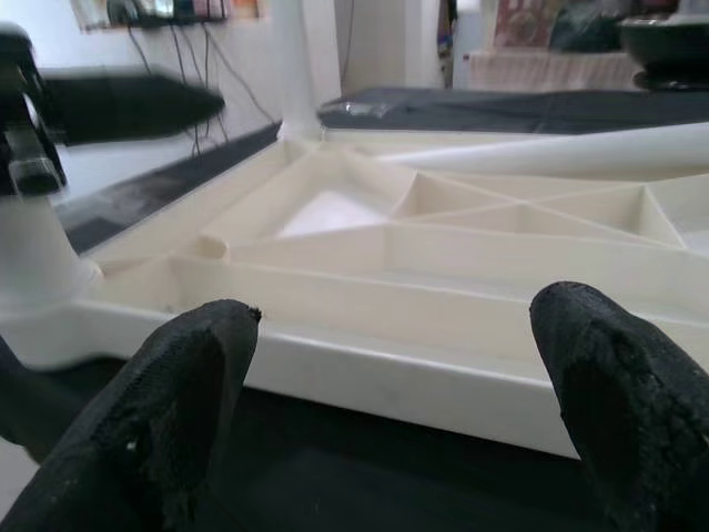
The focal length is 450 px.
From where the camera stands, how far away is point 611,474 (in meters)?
0.07

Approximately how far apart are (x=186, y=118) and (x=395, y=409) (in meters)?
0.16

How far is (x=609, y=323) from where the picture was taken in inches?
2.91

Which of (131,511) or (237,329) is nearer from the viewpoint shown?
(131,511)

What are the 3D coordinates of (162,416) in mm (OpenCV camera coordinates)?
(-28, 22, 65)

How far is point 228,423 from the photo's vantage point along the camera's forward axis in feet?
0.28

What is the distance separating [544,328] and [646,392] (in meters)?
0.03

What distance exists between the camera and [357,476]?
18.4 cm

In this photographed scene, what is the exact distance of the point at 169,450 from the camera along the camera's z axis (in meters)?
0.07

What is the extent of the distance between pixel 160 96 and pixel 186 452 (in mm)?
182

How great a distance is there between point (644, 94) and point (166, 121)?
36.17 inches

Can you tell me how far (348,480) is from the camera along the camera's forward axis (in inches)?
7.21

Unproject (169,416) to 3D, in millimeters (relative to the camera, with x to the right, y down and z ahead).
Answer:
(-27, 22, 66)

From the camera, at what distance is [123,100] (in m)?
0.19

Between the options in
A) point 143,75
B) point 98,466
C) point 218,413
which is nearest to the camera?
point 98,466

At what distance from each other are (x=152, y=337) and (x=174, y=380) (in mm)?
13

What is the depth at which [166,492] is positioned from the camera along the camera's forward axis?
0.06 m

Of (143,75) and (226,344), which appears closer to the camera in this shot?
(226,344)

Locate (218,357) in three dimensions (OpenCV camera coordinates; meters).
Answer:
(-0.024, 0.016, 0.080)

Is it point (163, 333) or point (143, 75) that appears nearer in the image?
point (163, 333)

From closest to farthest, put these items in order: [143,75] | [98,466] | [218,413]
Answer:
[98,466]
[218,413]
[143,75]

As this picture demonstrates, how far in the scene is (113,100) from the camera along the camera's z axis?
0.615ft
